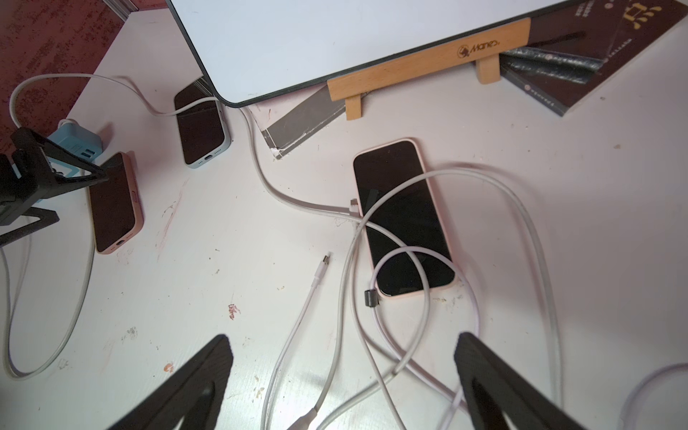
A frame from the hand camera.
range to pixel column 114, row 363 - 0.290 m
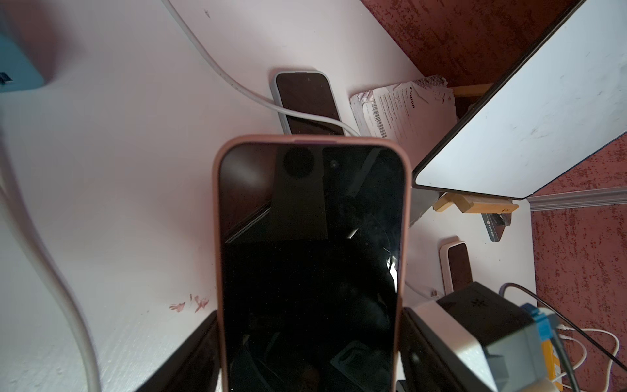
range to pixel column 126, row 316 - 0.139 m
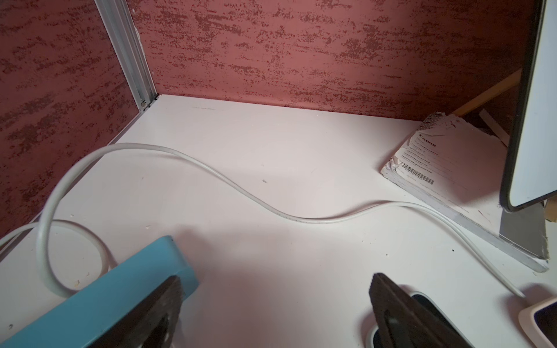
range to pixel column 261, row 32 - 0.358 m
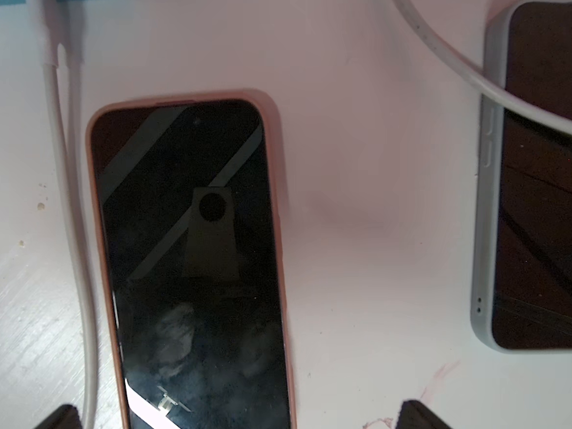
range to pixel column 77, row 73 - 0.130 m
